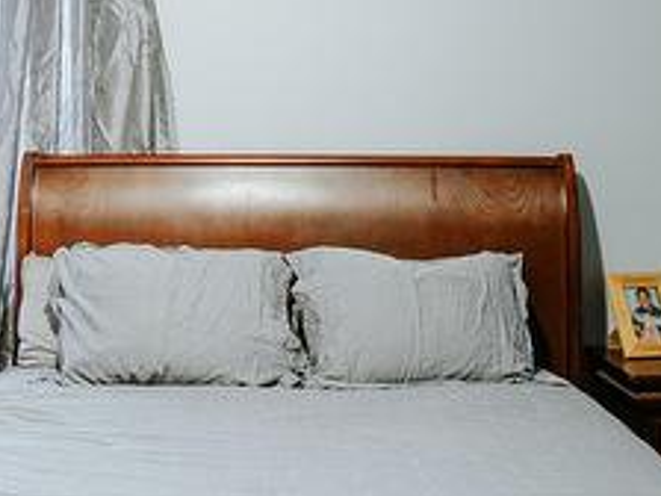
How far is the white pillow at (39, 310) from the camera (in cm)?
336.8
